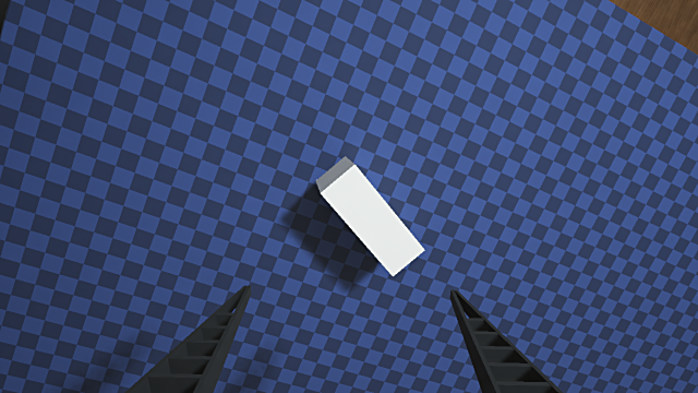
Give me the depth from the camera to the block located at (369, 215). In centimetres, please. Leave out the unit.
25.8
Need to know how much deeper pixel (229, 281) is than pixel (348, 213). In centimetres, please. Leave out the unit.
4.2
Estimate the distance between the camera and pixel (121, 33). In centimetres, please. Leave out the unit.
25.0
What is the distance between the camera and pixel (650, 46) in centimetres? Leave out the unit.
30.7
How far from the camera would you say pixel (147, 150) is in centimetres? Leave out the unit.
26.8
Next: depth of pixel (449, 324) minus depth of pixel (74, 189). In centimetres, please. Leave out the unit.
6.9
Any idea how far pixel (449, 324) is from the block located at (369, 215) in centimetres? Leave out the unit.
14.4
